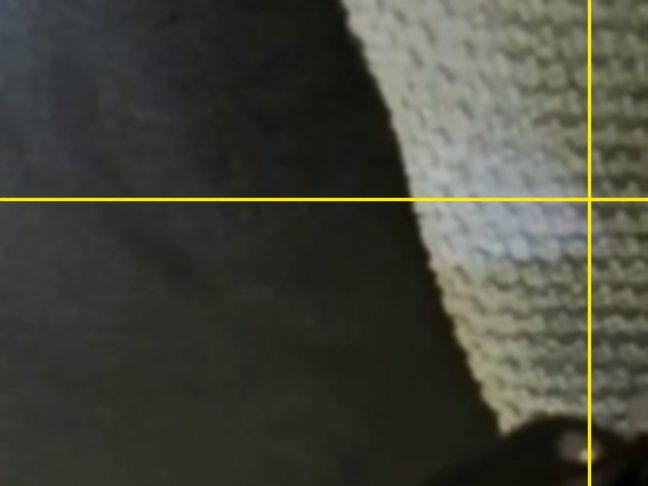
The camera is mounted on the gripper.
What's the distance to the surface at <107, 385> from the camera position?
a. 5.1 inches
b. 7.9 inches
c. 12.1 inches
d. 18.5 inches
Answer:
b.
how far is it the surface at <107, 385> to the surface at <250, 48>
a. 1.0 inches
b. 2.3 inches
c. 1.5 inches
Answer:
b.
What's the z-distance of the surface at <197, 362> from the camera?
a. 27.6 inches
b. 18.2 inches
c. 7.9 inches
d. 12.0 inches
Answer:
c.
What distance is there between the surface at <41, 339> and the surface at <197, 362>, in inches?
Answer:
0.9 inches.
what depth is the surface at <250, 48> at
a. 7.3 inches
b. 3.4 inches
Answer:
a.
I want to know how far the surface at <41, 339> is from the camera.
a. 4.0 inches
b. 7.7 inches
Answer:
b.
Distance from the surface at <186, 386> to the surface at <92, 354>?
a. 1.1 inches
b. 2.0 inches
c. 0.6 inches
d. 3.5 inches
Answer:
c.
